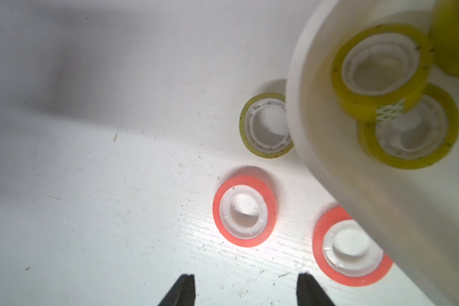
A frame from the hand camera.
The axial distance from the jaws to the red tape roll at <239, 181> is 84 mm.
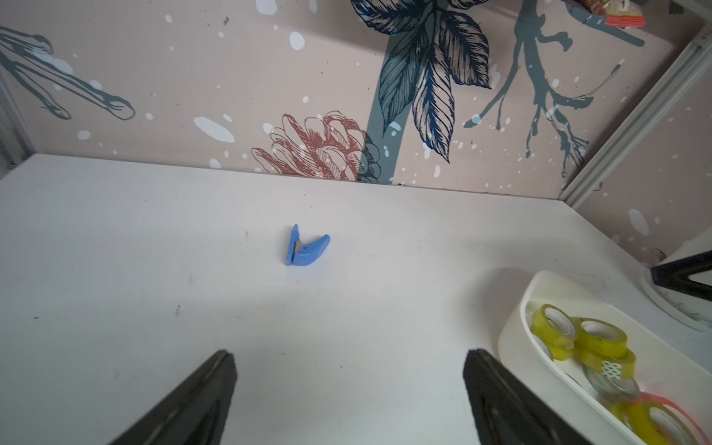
The axial distance from the jaws to the roll at <552, 325> is 155 mm.
